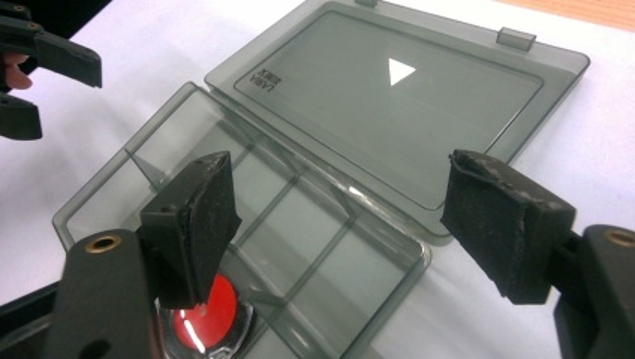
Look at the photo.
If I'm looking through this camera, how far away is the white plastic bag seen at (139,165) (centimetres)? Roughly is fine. I don't see any white plastic bag in this image.
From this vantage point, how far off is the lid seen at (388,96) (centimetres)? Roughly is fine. Its depth is about 22 centimetres.
